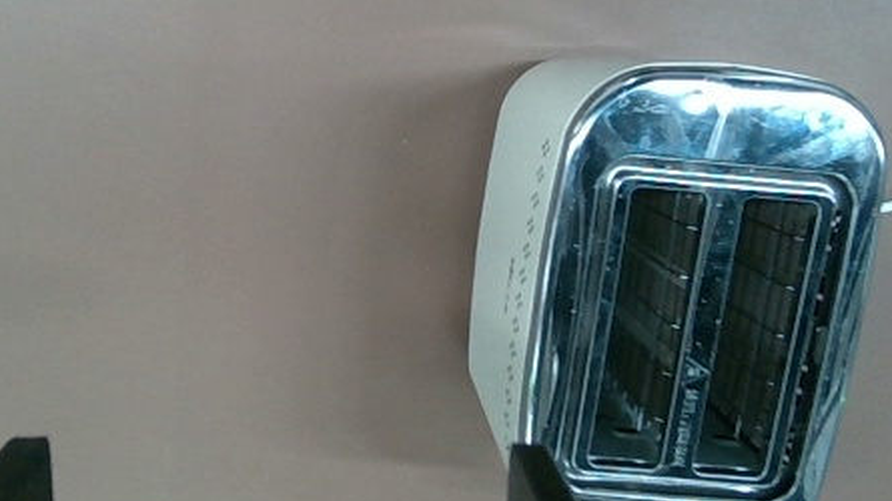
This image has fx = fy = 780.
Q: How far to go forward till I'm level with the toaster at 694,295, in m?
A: I'd say 0.194 m.
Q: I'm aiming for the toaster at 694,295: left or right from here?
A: My answer: right.
